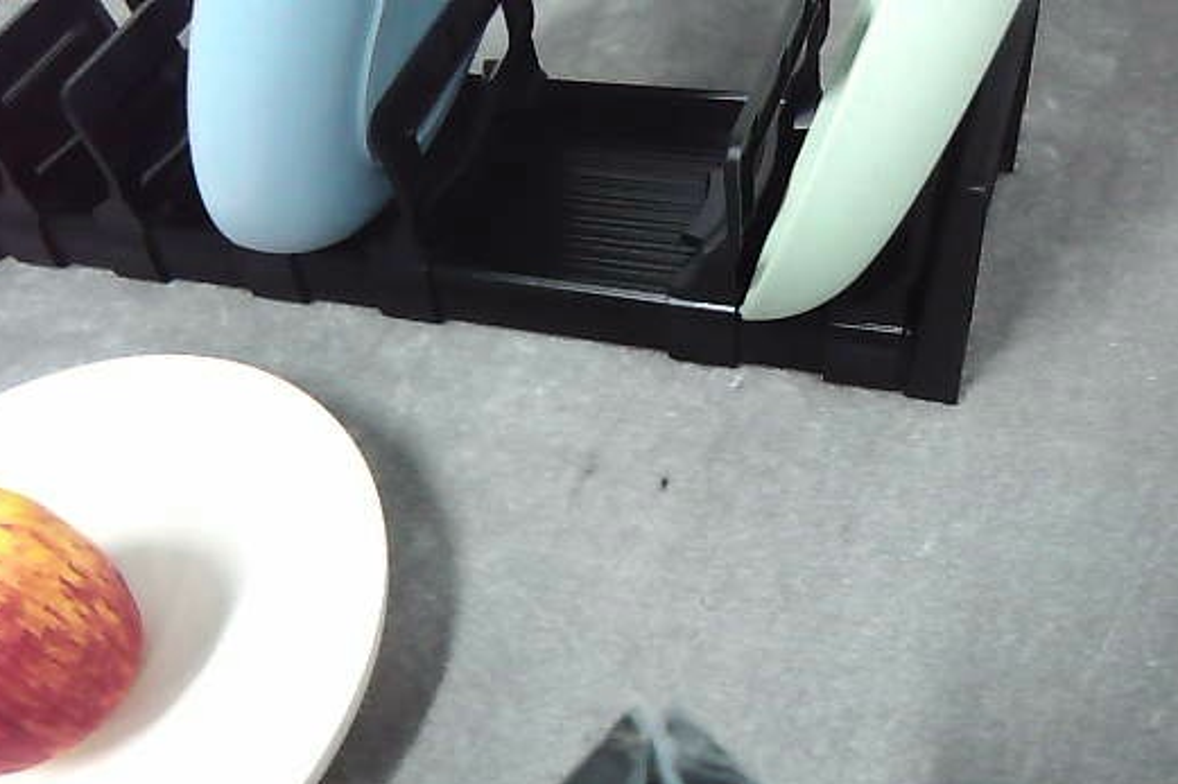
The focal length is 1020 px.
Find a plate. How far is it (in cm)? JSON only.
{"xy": [231, 498], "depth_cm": 31.9}
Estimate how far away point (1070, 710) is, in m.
0.251
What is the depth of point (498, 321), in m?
0.351
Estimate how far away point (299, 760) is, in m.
0.253
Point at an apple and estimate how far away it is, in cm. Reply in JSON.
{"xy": [26, 620], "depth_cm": 25.0}
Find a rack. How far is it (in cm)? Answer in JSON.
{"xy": [602, 213], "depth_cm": 37.1}
